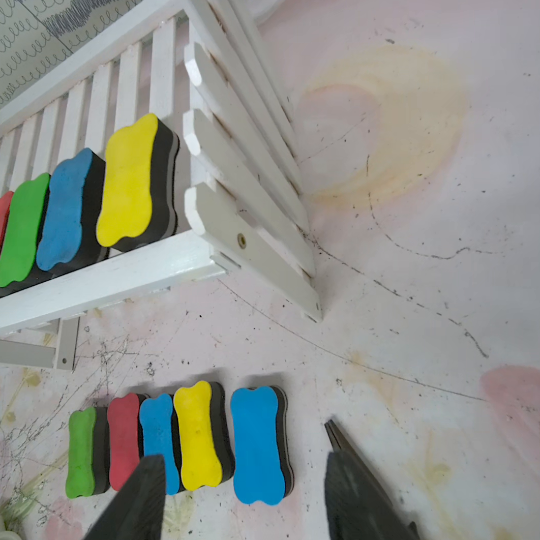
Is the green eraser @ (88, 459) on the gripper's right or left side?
The answer is left.
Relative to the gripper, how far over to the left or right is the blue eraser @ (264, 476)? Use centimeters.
1.5 centimeters right or so.
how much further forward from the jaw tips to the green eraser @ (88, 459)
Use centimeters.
About 14.4 centimeters, forward only.
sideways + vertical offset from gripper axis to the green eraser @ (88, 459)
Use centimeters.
Move 14.0 centimeters left and 18.9 centimeters down.
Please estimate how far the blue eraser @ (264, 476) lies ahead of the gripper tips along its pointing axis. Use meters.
Approximately 0.088 meters.
